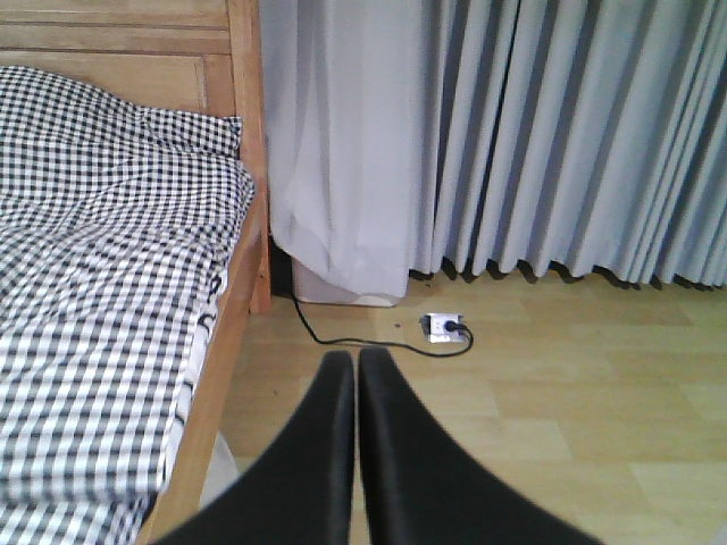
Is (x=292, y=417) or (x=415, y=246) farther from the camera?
(x=415, y=246)

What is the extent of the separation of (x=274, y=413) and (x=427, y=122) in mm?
882

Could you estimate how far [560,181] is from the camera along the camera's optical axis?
5.540 feet

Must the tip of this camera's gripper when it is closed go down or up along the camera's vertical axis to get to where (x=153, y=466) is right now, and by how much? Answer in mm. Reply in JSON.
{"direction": "down", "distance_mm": 198}

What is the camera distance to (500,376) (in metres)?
1.477

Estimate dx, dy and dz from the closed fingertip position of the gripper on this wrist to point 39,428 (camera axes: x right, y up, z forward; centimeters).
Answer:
(-32.3, -15.6, 46.6)

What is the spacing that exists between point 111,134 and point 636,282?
1.611 meters

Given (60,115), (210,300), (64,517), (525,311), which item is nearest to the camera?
(64,517)

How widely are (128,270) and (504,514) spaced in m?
0.810

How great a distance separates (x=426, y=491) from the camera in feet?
0.226

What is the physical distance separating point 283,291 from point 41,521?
120.8 cm

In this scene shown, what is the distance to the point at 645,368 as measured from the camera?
1531mm

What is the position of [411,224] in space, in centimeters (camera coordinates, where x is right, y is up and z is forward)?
(18.6, 7.5, 171.8)

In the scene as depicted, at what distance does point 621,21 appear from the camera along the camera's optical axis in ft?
4.918

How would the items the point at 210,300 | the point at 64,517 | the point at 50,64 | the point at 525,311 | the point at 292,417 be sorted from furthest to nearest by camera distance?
the point at 525,311, the point at 50,64, the point at 210,300, the point at 64,517, the point at 292,417

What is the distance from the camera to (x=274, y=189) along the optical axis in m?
1.525

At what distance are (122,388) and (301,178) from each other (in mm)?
959

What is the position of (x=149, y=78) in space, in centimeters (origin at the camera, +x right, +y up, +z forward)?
(-47.3, 39.9, 132.7)

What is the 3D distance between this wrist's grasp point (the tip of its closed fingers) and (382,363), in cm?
1.4

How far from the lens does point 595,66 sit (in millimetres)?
1527

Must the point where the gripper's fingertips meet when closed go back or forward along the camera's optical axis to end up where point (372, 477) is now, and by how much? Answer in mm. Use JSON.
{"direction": "back", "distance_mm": 22}

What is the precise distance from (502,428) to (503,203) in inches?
28.68

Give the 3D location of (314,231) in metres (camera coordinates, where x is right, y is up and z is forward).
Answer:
(-0.101, 0.048, 1.543)

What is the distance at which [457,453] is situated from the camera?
0.078m

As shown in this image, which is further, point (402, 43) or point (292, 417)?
point (402, 43)

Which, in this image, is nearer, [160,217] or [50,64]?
[160,217]

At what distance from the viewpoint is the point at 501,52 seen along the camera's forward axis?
4.909 feet
